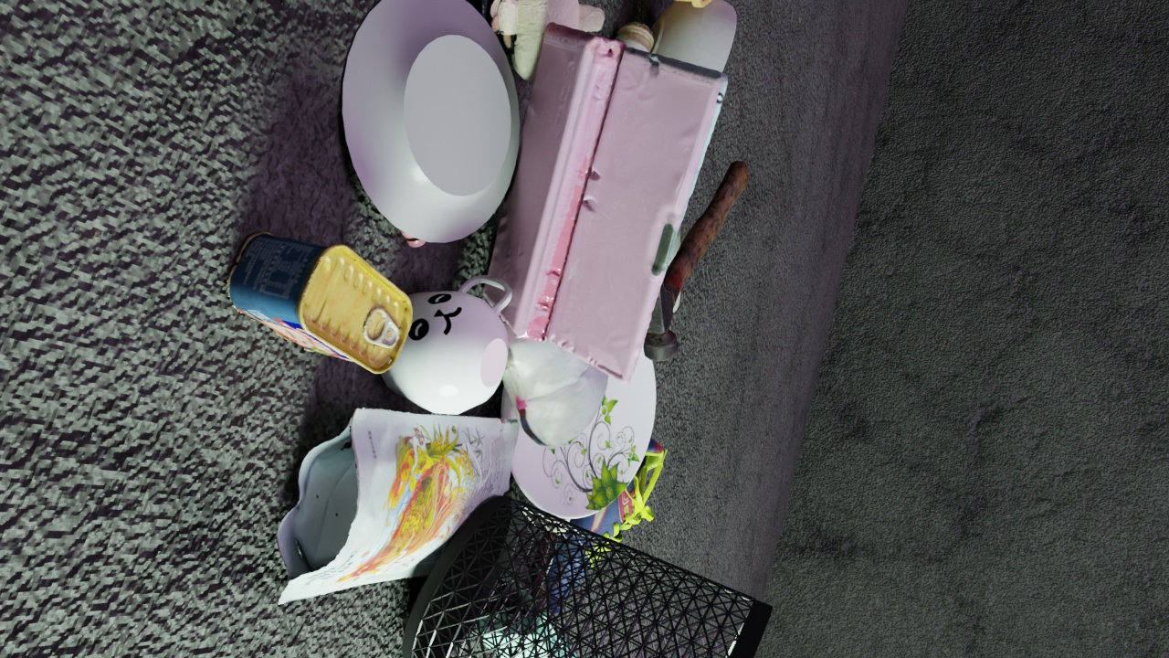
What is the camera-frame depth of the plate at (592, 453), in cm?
86.5
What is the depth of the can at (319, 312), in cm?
49.7
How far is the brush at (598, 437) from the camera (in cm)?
93.9
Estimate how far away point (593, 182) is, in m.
0.595
